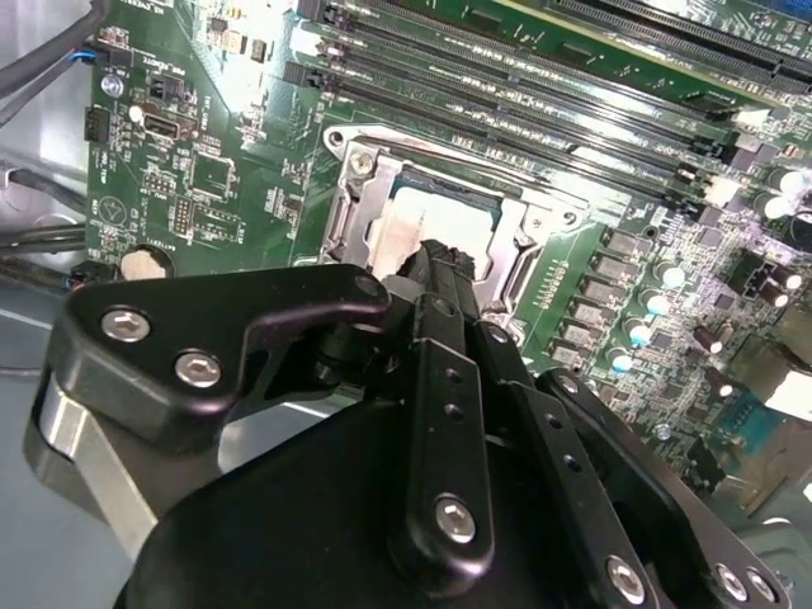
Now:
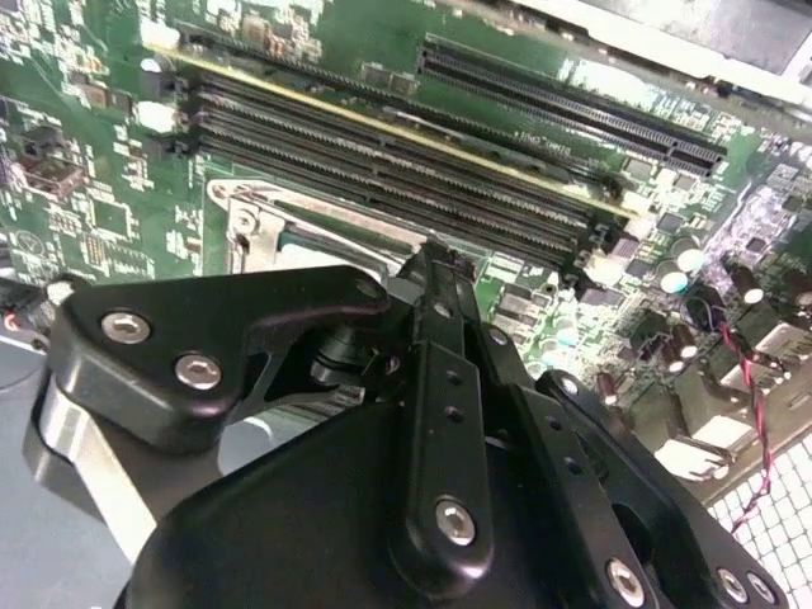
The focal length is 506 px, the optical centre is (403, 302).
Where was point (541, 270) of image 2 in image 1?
[644, 212]
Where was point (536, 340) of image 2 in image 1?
[635, 292]
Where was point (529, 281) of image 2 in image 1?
[632, 224]
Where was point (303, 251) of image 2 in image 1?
[418, 195]
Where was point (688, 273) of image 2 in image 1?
[790, 196]
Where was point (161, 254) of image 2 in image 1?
[257, 215]
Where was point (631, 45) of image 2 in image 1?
out of view
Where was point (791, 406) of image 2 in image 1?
out of view
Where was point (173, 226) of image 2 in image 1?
[276, 182]
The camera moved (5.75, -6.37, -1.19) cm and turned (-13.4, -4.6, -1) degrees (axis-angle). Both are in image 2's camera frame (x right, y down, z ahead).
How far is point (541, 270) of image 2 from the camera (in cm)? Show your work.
Same point in image 1: (644, 212)
Lens distortion: small
Without the rotation = (644, 212) rotated by (13.4, 4.6, 1) degrees = (720, 80)
Disparity in y = 80 − 270 = -190 px
Pixels from centre = 80 − 302 = -222 px
Depth = (focal length × move down − pixels from centre × move ahead) ÷ disparity = (506 × (-6.37) − (-222) × (-1.19)) ÷ (-190) = (-3223.22 − 264.18) ÷ (-190) = -3487.4 ÷ (-190) = 18.4 cm
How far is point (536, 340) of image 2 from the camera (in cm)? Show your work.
Same point in image 1: (635, 292)
Lens distortion: small
Without the rotation = (635, 292) rotated by (13.4, 4.6, 1) degrees = (696, 173)
Disparity in y = 173 − 340 = -167 px
Pixels from centre = 173 − 302 = -129 px
Depth = (focal length × move down − pixels from centre × move ahead) ÷ disparity = (506 × (-6.37) − (-129) × (-1.19)) ÷ (-167) = (-3223.22 − 153.51) ÷ (-167) = -3376.73 ÷ (-167) = 20.2 cm
